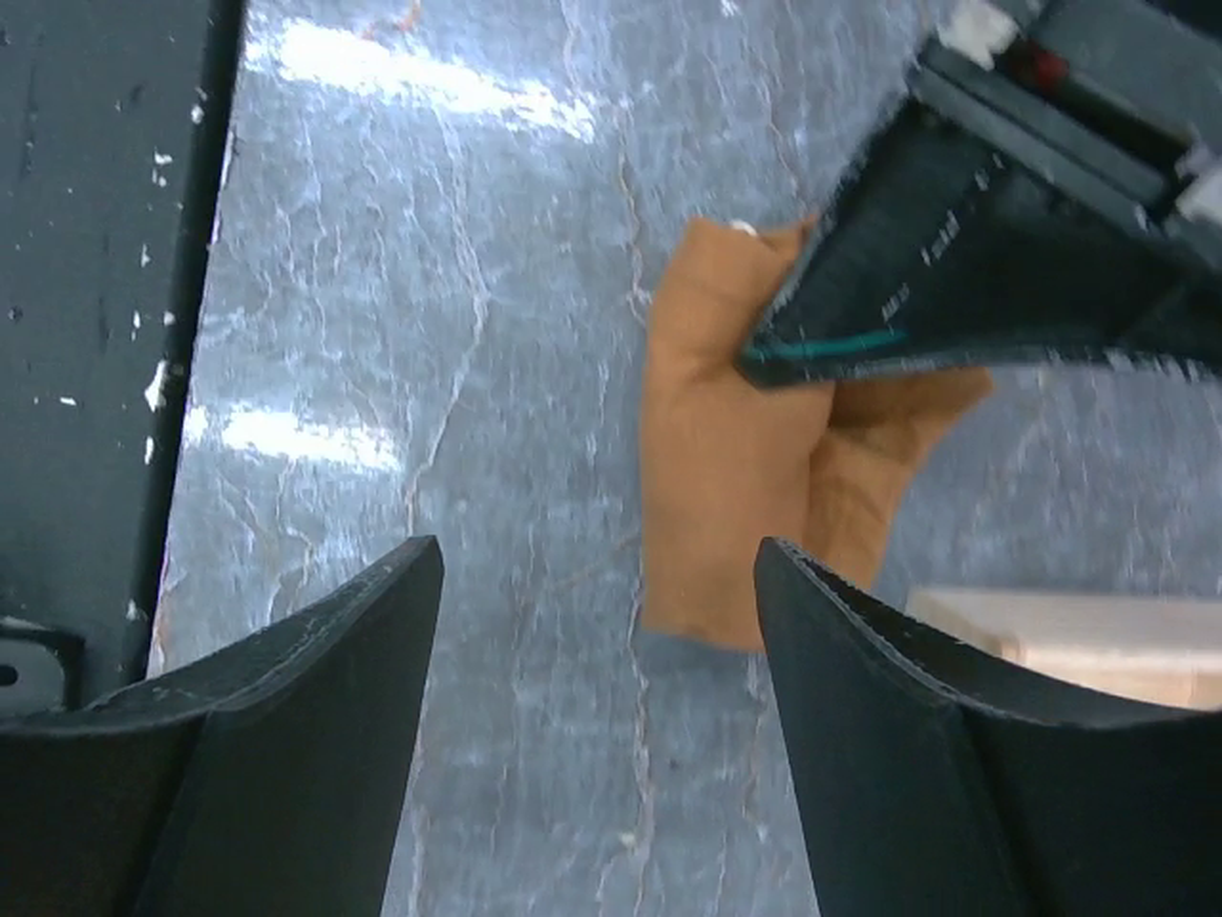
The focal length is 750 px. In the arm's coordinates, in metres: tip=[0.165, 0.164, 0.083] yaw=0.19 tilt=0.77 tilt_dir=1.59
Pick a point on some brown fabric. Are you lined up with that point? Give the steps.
Brown fabric: at (808, 467)
Going straight down, the gripper lands at: (559, 503)
Error right in the image ≈ 0.065 m
Error up in the image ≈ 0.012 m
Image right, in the arm's axes = (cos(yaw), sin(yaw)) = (cos(0.19), sin(0.19)) = (0.982, 0.189)
Image up, in the arm's axes = (-sin(yaw), cos(yaw)) = (-0.189, 0.982)
Move = error right × image right + error up × image up = 0.065 × (0.982, 0.189) + 0.012 × (-0.189, 0.982) = (0.062, 0.024) m
Goal = tip + move = (0.165, 0.164) + (0.062, 0.024) = (0.227, 0.188) m
Length of the move = √(0.062² + 0.024²) = 0.066 m
Lined up (within 0.02 m)? 0.066 ≥ 0.02, so no
